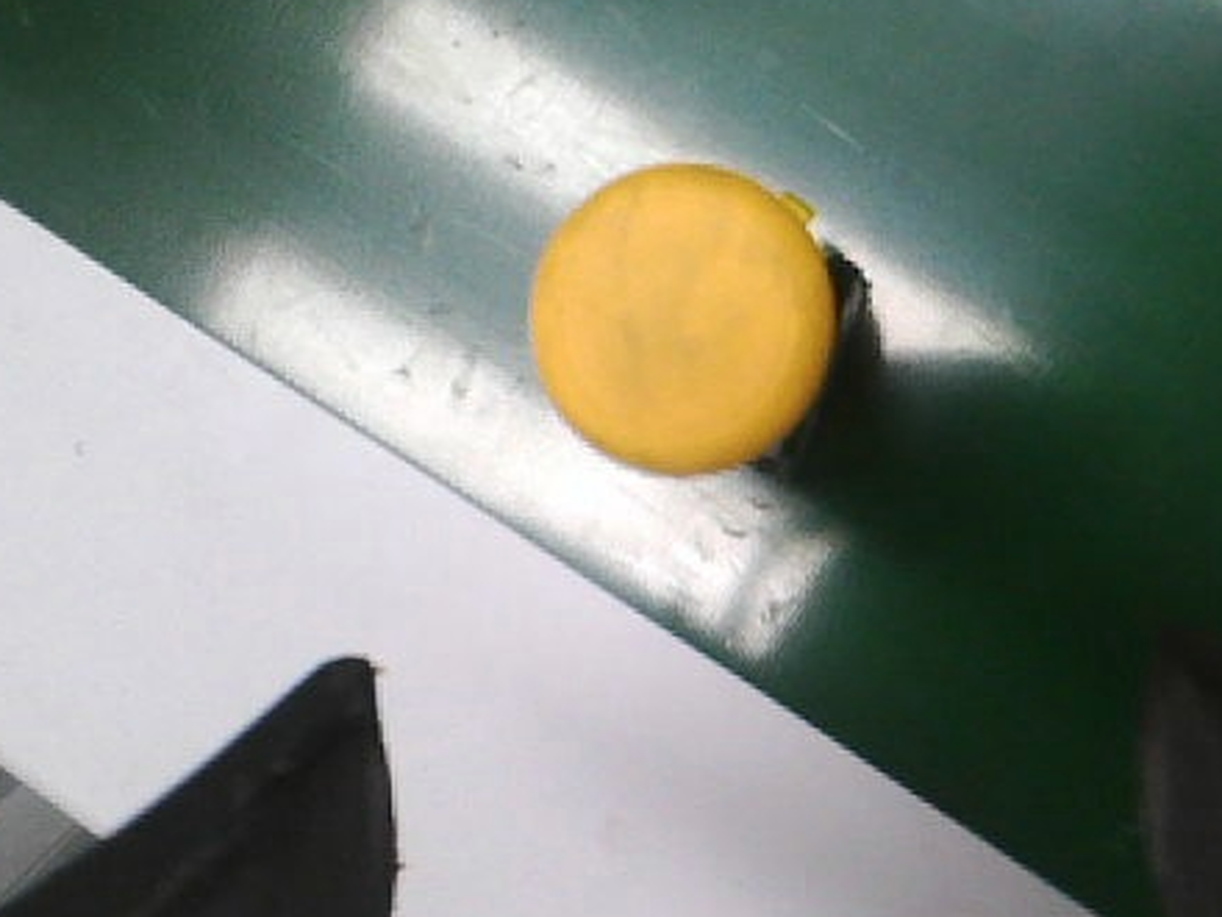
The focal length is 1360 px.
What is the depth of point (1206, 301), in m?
0.227
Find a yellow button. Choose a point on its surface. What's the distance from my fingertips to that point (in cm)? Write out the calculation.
Where the fingertips would meet: pixel (787, 752), depth ≈ 11.7 cm
Yellow button: pixel (684, 290), depth ≈ 15.6 cm
Ahead = object depth - fingertip depth = 15.6 - 11.7 = 3.9 cm
Right of the fingertips ≈ -1.1 cm
Down from the fingertips ≈ -4.2 cm
Distance = sqrt(ahead^2 + right^2 + down^2) = sqrt(3.9^2 + (-1.1)^2 + (-4.2)^2) = 5.8 cm
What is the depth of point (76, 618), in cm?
32.9
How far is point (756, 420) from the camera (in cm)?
15.6
